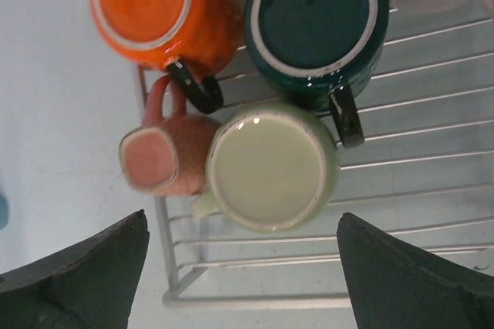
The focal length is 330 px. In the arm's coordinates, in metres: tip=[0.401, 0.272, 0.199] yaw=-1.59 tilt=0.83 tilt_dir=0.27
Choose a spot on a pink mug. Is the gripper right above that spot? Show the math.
Pink mug: pixel (165, 146)
Going straight down, the gripper lands at: (268, 202)
Gap right in the image ~ -0.068 m
Gap up in the image ~ 0.034 m
Image right, in the arm's axes = (cos(yaw), sin(yaw)) = (cos(-1.59), sin(-1.59)) = (-0.019, -1.000)
Image up, in the arm's axes = (-sin(yaw), cos(yaw)) = (1.000, -0.019)
Move = gap right * image right + gap up * image up = -0.068 * (-0.019, -1.000) + 0.034 * (1.000, -0.019) = (0.035, 0.067) m
Goal = tip + move = (0.401, 0.272) + (0.035, 0.067) = (0.436, 0.339) m
Distance to move = sqrt(0.035**2 + 0.067**2) = 0.076 m
Lined up (within 0.02 m)? 0.076 >= 0.02, so no
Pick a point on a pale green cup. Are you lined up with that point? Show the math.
Pale green cup: pixel (272, 156)
Going straight down, the gripper lands at: (268, 202)
Gap right in the image ~ 0.002 m
Gap up in the image ~ 0.028 m
Image right, in the arm's axes = (cos(yaw), sin(yaw)) = (cos(-1.59), sin(-1.59)) = (-0.019, -1.000)
Image up, in the arm's axes = (-sin(yaw), cos(yaw)) = (1.000, -0.019)
Move = gap right * image right + gap up * image up = 0.002 * (-0.019, -1.000) + 0.028 * (1.000, -0.019) = (0.028, -0.003) m
Goal = tip + move = (0.401, 0.272) + (0.028, -0.003) = (0.429, 0.269) m
Distance to move = sqrt(0.028**2 + (-0.003)**2) = 0.028 m
Lined up (within 0.02 m)? 0.028 >= 0.02, so no
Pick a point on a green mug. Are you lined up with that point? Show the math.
Green mug: pixel (313, 38)
Going straight down, the gripper lands at: (268, 202)
Gap right in the image ~ 0.025 m
Gap up in the image ~ 0.095 m
Image right, in the arm's axes = (cos(yaw), sin(yaw)) = (cos(-1.59), sin(-1.59)) = (-0.019, -1.000)
Image up, in the arm's axes = (-sin(yaw), cos(yaw)) = (1.000, -0.019)
Move = gap right * image right + gap up * image up = 0.025 * (-0.019, -1.000) + 0.095 * (1.000, -0.019) = (0.095, -0.027) m
Goal = tip + move = (0.401, 0.272) + (0.095, -0.027) = (0.496, 0.245) m
Distance to move = sqrt(0.095**2 + (-0.027)**2) = 0.099 m
Lined up (within 0.02 m)? 0.099 >= 0.02, so no
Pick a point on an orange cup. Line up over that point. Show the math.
Orange cup: pixel (179, 36)
Going straight down, the gripper lands at: (268, 202)
Gap right in the image ~ -0.060 m
Gap up in the image ~ 0.104 m
Image right, in the arm's axes = (cos(yaw), sin(yaw)) = (cos(-1.59), sin(-1.59)) = (-0.019, -1.000)
Image up, in the arm's axes = (-sin(yaw), cos(yaw)) = (1.000, -0.019)
Move = gap right * image right + gap up * image up = -0.060 * (-0.019, -1.000) + 0.104 * (1.000, -0.019) = (0.105, 0.058) m
Goal = tip + move = (0.401, 0.272) + (0.105, 0.058) = (0.506, 0.330) m
Distance to move = sqrt(0.105**2 + 0.058**2) = 0.120 m
Already lined up (within 0.02 m)? 0.120 >= 0.02, so no
